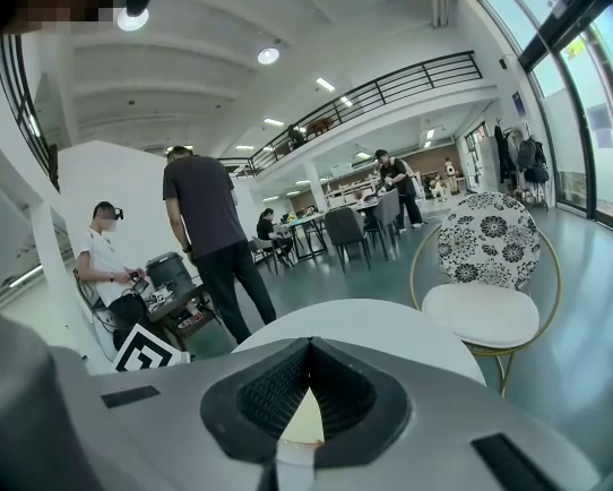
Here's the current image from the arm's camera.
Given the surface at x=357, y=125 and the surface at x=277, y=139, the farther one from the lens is the surface at x=277, y=139.
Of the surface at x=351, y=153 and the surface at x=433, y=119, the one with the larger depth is the surface at x=351, y=153.
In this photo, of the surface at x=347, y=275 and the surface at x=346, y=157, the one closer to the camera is the surface at x=347, y=275.
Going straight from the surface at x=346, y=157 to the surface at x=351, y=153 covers 0.19 m.
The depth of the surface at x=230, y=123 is 4.81 m.
